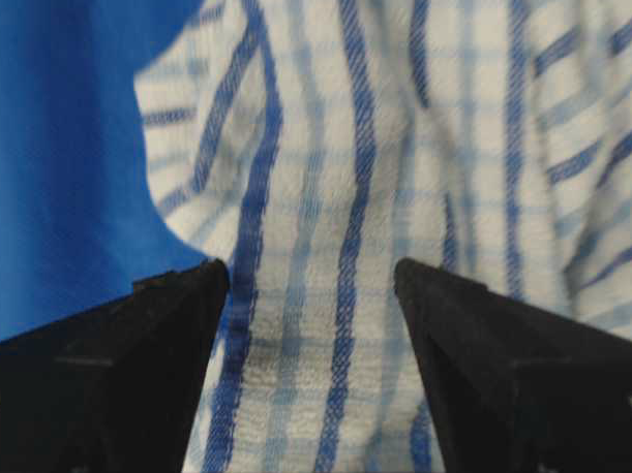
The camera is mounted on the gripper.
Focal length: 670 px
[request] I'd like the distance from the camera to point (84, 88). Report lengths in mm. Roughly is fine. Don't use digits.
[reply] one hundred ninety-seven millimetres
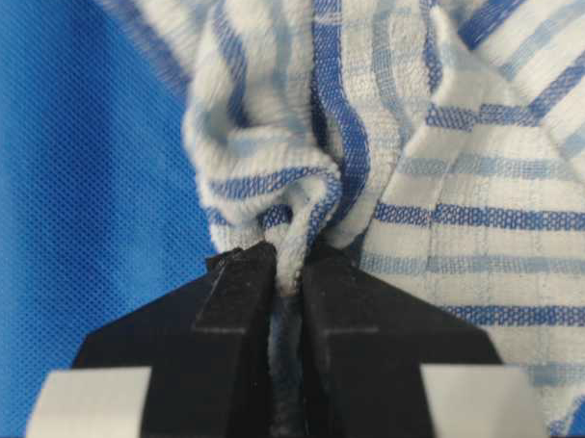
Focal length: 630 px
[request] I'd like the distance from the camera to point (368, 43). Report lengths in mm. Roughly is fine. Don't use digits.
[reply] one hundred sixty-two millimetres
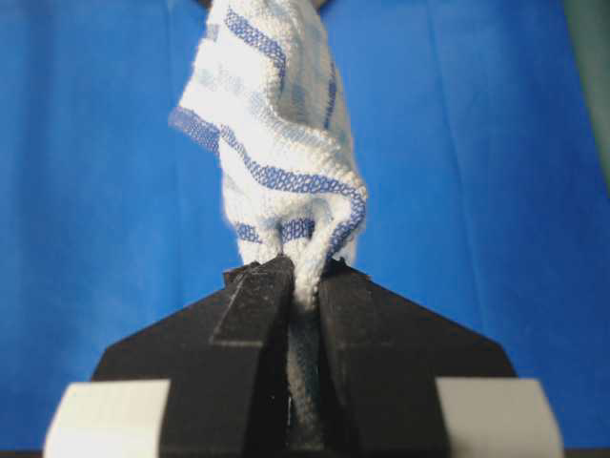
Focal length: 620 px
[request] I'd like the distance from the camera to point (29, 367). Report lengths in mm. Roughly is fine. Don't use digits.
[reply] five hundred thirty-eight millimetres
